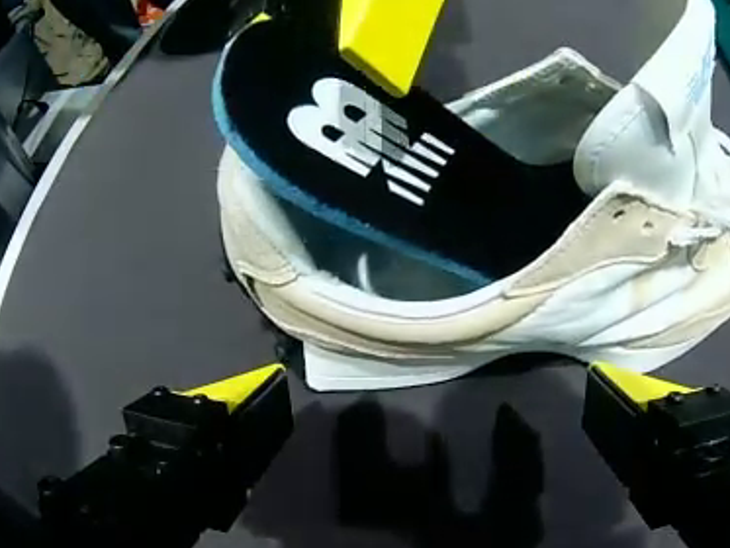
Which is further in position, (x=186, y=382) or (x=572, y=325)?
(x=186, y=382)

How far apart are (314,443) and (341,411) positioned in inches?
0.82

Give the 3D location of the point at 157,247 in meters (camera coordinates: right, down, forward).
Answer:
(-0.135, -0.013, 0.245)

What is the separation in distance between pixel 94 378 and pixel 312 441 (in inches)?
5.76

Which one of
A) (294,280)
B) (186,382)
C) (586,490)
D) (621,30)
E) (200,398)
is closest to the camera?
(200,398)

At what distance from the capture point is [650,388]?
0.078m

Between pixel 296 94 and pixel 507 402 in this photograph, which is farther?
pixel 507 402

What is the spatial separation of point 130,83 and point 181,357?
0.946 ft

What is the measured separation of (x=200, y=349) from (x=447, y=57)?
266mm

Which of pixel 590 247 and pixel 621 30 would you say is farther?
pixel 621 30

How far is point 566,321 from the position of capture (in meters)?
0.122

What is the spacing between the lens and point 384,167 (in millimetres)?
97

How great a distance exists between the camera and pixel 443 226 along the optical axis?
10.5 centimetres

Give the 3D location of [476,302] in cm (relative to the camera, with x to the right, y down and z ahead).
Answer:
(3.2, 0.8, 11.7)

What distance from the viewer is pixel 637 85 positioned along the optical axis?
0.227ft

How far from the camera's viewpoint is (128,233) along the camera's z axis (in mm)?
254

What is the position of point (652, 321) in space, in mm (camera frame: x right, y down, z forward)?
(111, 22, 135)

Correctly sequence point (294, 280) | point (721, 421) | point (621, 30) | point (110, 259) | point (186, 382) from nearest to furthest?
point (721, 421)
point (294, 280)
point (186, 382)
point (110, 259)
point (621, 30)

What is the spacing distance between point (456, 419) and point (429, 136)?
13.2 centimetres

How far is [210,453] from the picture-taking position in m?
0.074

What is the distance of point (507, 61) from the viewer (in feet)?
0.904

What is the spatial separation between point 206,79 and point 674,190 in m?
0.346

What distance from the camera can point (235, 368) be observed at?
207 millimetres
